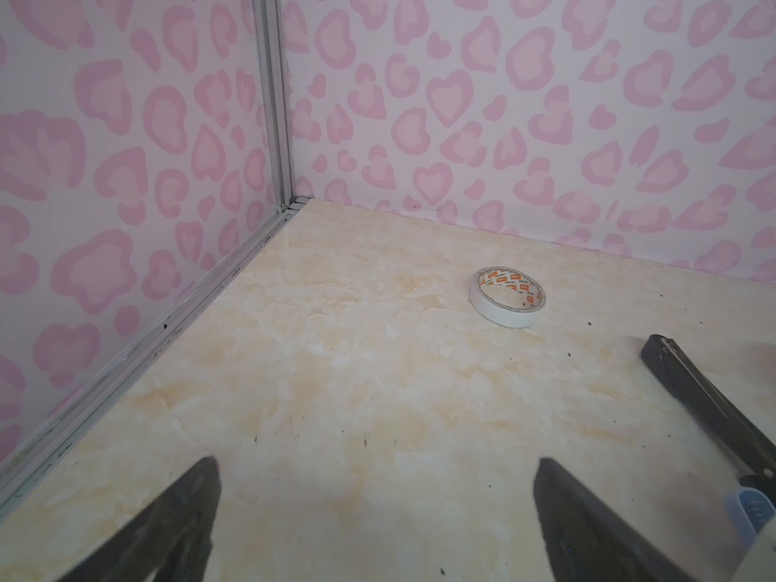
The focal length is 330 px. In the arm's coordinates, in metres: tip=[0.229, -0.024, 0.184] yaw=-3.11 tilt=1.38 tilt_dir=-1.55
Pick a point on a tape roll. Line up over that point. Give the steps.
Tape roll: pixel (489, 309)
Going straight down, the gripper lands: below the picture
Offset right in the picture ≈ 0.161 m
Offset up in the picture ≈ 0.265 m
Picture right, in the arm's axes = (cos(yaw), sin(yaw)) = (cos(-3.11), sin(-3.11)) = (-1.000, -0.032)
Picture up, in the arm's axes = (-sin(yaw), cos(yaw)) = (0.032, -1.000)
Move = offset right × picture right + offset up × picture up = 0.161 × (-1.000, -0.032) + 0.265 × (0.032, -1.000) = (-0.153, -0.270) m
Target = tip + move = (0.229, -0.024) + (-0.153, -0.270) = (0.076, -0.294) m
Distance to move = √((-0.153)² + (-0.270)²) = 0.310 m
Lined up to begin with (within 0.02 m)? 0.310 ≥ 0.02, so no
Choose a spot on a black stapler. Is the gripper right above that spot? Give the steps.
Black stapler: pixel (706, 403)
Going straight down, the gripper lands: below the picture
Offset right in the picture ≈ 0.335 m
Offset up in the picture ≈ 0.140 m
Picture right, in the arm's axes = (cos(yaw), sin(yaw)) = (cos(-3.11), sin(-3.11)) = (-1.000, -0.032)
Picture up, in the arm's axes = (-sin(yaw), cos(yaw)) = (0.032, -1.000)
Move = offset right × picture right + offset up × picture up = 0.335 × (-1.000, -0.032) + 0.140 × (0.032, -1.000) = (-0.331, -0.151) m
Target = tip + move = (0.229, -0.024) + (-0.331, -0.151) = (-0.102, -0.175) m
Distance to move = √((-0.331)² + (-0.151)²) = 0.364 m
Lined up (within 0.02 m)? 0.364 ≥ 0.02, so no
